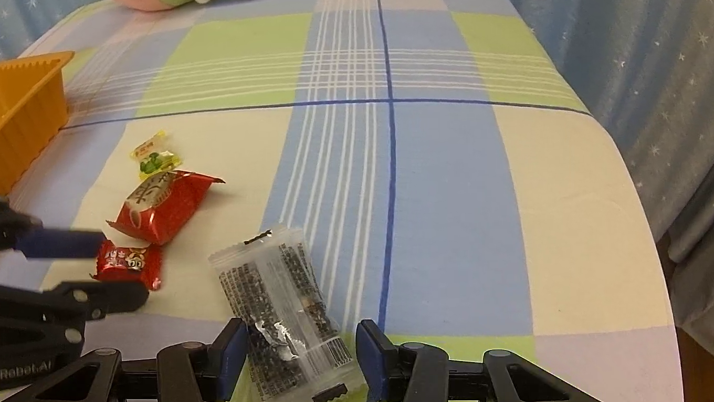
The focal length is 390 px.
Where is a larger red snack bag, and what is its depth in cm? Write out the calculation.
Position in the image: (167, 199)
Opposite edges: (132, 237), (192, 172)
Apparent span = sqrt((192 - 132)^2 + (237 - 172)^2) = 88 px
Actual span ≈ 5.1 cm
Distance from the camera = focal length * actual span / apparent span = 390 * 5.1 / 88 = 22.6 cm
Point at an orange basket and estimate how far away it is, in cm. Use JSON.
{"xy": [7, 116], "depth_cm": 24.9}
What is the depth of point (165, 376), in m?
0.079
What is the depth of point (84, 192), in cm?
26.9
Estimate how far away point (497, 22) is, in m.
0.329
